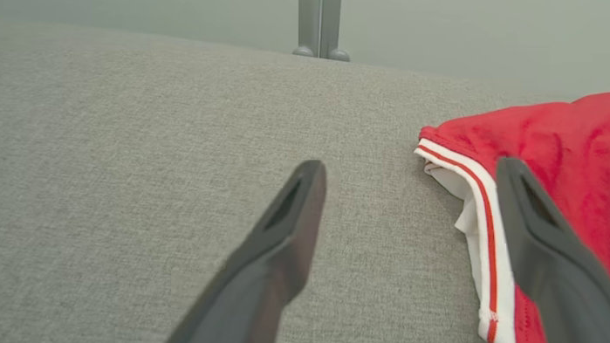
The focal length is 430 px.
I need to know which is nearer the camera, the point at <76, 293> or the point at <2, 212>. The point at <76, 293>, it seems.
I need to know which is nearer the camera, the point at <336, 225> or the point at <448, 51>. The point at <336, 225>, it seems.
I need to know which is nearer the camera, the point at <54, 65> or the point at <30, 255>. The point at <30, 255>, it seems.
